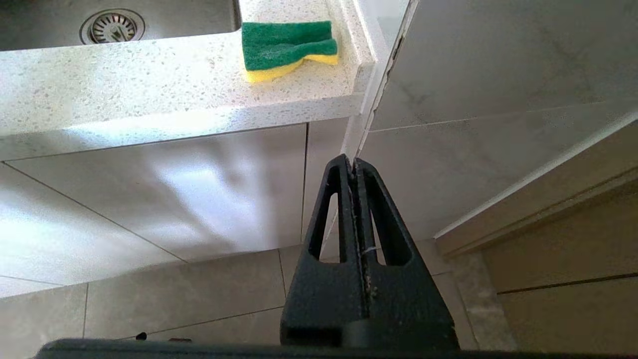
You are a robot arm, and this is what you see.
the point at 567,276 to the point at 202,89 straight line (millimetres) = 918
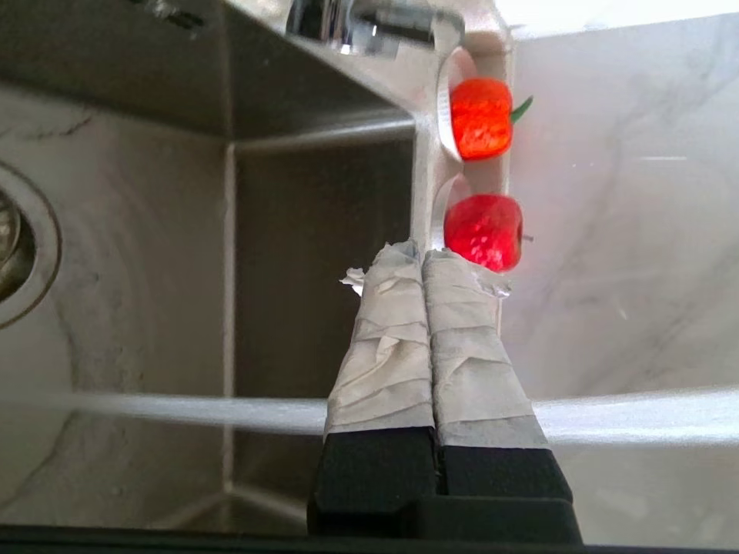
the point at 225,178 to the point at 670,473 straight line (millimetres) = 541
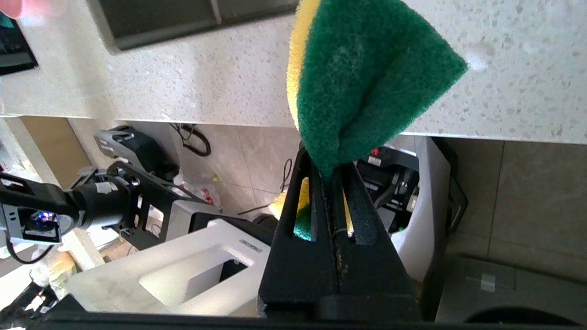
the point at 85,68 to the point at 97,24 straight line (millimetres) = 104
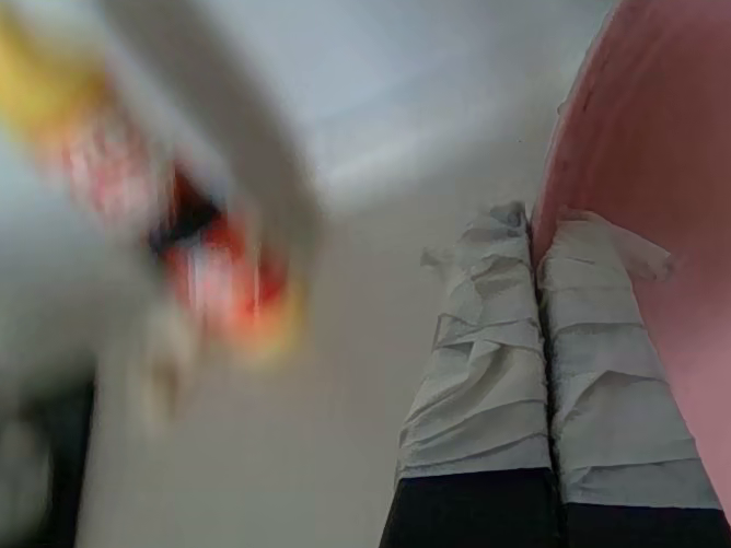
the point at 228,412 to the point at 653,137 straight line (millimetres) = 323
